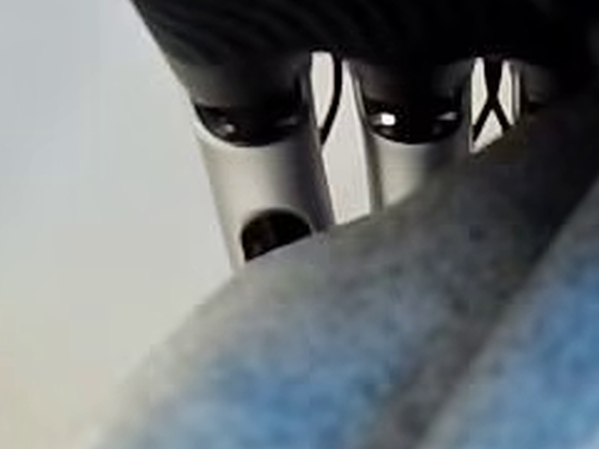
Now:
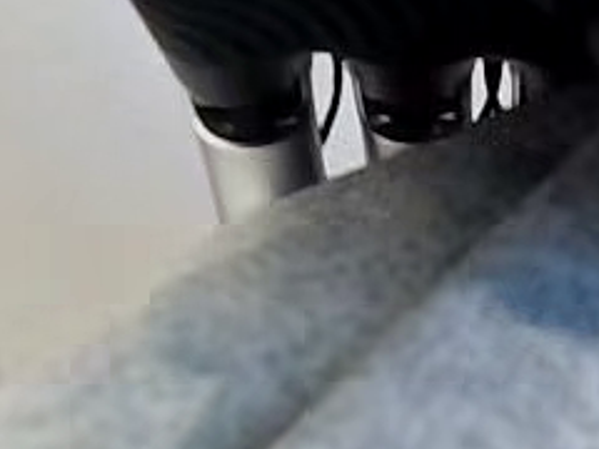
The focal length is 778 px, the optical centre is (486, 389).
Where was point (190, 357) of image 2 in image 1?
moved
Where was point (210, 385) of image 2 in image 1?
moved
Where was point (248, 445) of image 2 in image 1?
moved
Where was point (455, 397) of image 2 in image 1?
moved
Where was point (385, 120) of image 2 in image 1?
on the gripper
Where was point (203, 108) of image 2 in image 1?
on the gripper
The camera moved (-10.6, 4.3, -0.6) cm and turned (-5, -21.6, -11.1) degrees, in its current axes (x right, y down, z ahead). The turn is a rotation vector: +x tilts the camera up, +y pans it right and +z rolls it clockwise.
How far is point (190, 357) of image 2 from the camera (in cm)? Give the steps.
Same point in image 1: it moved, so can't triangulate
Estimated depth ≈ 8.2 cm
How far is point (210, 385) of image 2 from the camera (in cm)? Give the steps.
Same point in image 1: it moved, so can't triangulate
Estimated depth ≈ 8.2 cm
